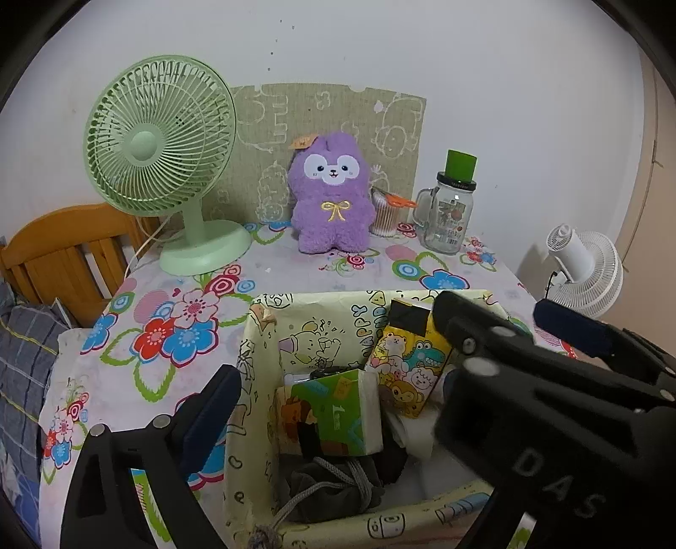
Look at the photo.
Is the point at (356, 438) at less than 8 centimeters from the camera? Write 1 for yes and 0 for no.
0
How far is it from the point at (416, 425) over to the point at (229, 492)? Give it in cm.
About 12.7 centimeters.
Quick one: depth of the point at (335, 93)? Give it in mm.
I'd say 368 millimeters.
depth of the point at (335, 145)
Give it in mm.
Approximately 399 millimeters.
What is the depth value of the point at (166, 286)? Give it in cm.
It's roughly 32.7 centimeters from the lens.
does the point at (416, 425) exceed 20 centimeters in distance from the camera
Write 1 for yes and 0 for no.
0
